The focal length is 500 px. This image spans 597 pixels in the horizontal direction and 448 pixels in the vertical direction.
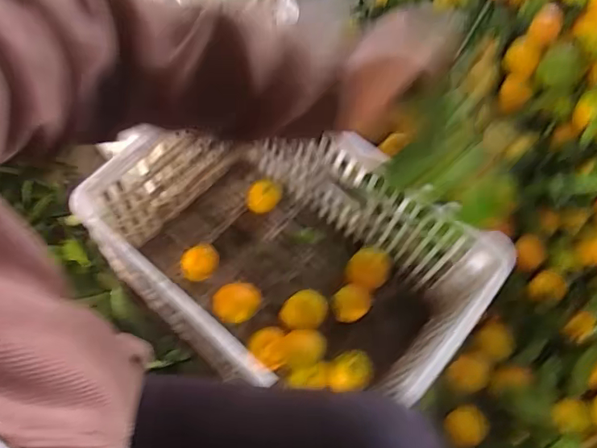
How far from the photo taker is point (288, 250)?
2.940 feet

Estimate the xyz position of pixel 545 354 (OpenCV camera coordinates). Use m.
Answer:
(0.374, 0.199, 0.787)

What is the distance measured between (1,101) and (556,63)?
85.5cm

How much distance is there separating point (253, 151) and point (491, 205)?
1.393 feet

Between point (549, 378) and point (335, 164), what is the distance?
44.8cm

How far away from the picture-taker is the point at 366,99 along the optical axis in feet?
1.23

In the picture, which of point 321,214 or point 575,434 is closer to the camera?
point 575,434

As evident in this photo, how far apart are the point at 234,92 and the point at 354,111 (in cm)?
9.3

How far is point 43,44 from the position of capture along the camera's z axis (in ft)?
0.89

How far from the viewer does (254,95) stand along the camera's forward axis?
1.130 ft

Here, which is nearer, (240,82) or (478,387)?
(240,82)

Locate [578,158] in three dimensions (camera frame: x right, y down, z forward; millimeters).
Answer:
(462, -109, 863)

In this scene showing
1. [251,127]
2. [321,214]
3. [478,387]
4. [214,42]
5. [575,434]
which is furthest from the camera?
[321,214]

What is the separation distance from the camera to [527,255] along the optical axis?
836 millimetres

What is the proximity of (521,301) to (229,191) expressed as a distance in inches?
20.82

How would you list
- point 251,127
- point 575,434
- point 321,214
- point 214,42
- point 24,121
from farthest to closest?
point 321,214, point 575,434, point 251,127, point 214,42, point 24,121

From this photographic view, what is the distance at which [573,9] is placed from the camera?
0.91 metres

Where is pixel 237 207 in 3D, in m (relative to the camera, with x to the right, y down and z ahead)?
(-0.114, -0.031, 0.915)

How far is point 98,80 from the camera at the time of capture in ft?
1.01

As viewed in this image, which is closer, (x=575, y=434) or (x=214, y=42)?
(x=214, y=42)

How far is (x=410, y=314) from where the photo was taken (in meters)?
0.81

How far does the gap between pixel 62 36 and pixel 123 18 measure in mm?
45

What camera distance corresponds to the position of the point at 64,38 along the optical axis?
0.28m
